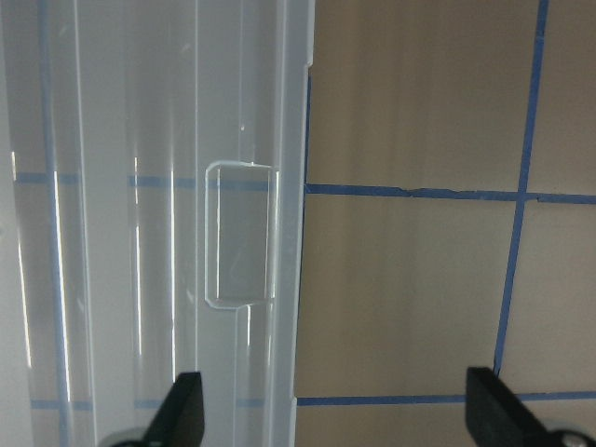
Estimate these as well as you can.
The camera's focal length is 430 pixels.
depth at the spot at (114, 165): 414 mm
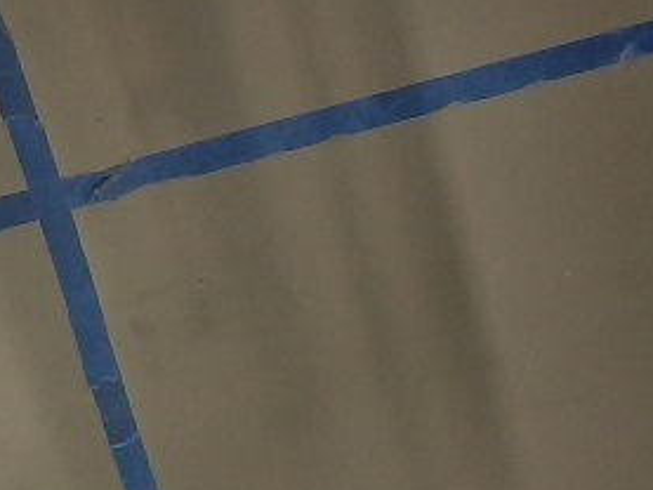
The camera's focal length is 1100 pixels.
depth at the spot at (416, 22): 316 mm
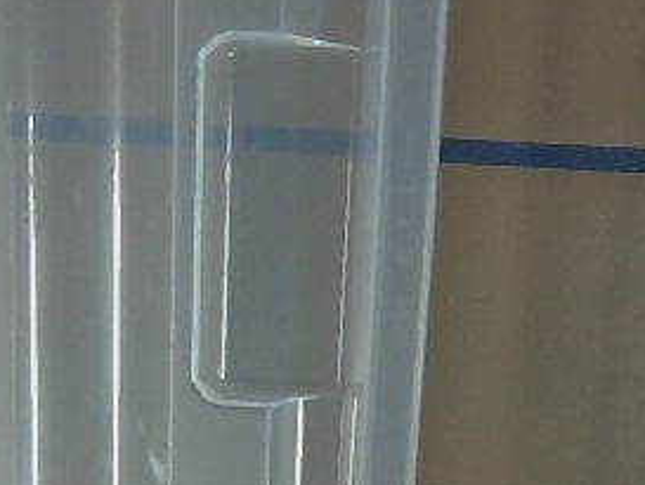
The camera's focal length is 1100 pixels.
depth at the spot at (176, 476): 460 mm
